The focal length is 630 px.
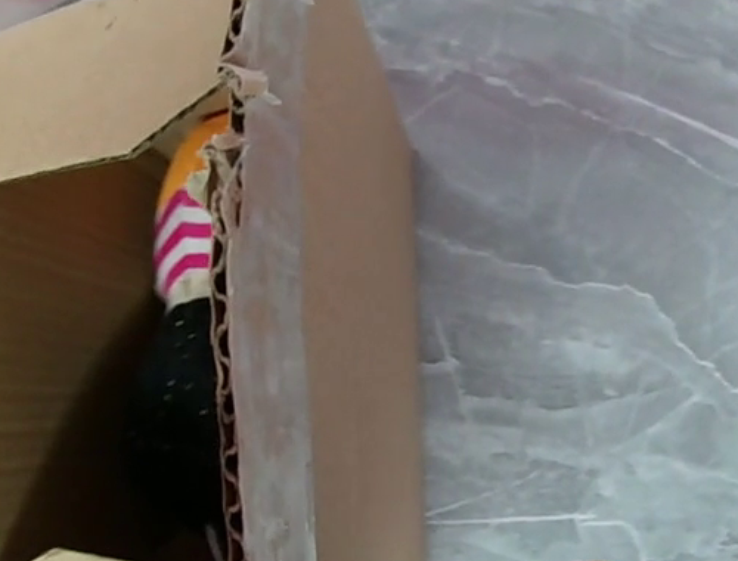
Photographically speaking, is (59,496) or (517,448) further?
(517,448)

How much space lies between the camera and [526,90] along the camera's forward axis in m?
0.293

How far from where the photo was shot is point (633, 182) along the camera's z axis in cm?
26.8

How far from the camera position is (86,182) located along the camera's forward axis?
0.759 feet

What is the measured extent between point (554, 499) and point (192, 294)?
0.177 metres

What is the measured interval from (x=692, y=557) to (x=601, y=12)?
27.4 centimetres

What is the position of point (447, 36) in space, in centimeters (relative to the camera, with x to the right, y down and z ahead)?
(4.0, -13.0, 31.2)

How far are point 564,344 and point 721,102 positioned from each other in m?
0.144

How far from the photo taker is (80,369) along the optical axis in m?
0.225

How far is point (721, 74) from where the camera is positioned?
10.27 inches

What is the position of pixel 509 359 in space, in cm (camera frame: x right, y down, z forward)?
(6.3, 3.6, 27.5)

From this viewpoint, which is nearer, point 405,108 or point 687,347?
point 687,347

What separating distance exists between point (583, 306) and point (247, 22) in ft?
0.755

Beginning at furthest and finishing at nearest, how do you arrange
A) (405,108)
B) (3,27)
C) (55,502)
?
(3,27) → (405,108) → (55,502)

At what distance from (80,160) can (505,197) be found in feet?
0.669

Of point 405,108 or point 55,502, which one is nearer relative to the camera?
point 55,502

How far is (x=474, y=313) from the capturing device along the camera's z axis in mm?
284

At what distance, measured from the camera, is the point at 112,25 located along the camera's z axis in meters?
0.153

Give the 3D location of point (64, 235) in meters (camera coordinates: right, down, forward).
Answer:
(-0.119, -0.017, 0.220)

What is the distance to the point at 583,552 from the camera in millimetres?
249

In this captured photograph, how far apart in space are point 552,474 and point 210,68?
219 mm

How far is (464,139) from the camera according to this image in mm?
299

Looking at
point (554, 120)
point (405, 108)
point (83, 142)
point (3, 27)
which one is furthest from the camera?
point (3, 27)
